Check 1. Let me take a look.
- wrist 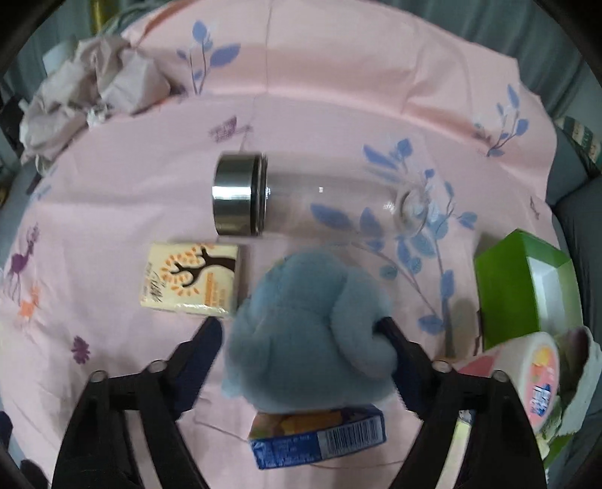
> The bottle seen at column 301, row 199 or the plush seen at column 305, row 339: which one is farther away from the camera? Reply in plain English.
The bottle is deeper.
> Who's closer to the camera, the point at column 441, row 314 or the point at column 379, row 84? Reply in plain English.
I'd say the point at column 441, row 314.
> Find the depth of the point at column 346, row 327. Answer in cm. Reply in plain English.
Somewhere near 9.1 centimetres.
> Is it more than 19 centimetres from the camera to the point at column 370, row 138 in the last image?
yes
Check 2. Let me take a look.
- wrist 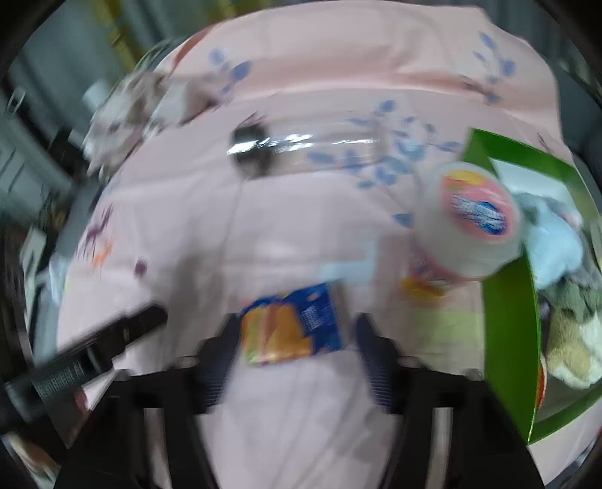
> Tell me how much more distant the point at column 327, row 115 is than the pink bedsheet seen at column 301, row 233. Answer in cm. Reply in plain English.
The gap is 8.5 centimetres.
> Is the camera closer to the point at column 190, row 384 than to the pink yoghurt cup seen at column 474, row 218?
yes
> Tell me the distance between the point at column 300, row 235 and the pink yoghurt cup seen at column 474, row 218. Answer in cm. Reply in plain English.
Estimated: 16.2 centimetres.
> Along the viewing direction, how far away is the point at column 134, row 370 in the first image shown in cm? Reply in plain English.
13.3 centimetres.
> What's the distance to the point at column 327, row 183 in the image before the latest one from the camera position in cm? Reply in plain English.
The point at column 327, row 183 in the image before the latest one sits about 22.5 centimetres away.
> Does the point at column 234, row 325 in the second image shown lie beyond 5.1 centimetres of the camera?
yes
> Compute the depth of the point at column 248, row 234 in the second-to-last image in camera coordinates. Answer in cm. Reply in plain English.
About 17.0 centimetres.
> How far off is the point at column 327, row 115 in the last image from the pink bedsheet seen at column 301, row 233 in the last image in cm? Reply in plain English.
Estimated: 22.0 centimetres.
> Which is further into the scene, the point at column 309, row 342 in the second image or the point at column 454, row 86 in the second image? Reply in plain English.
The point at column 454, row 86 in the second image is farther.
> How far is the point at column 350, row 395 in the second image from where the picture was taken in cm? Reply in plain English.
15.3 centimetres or so.
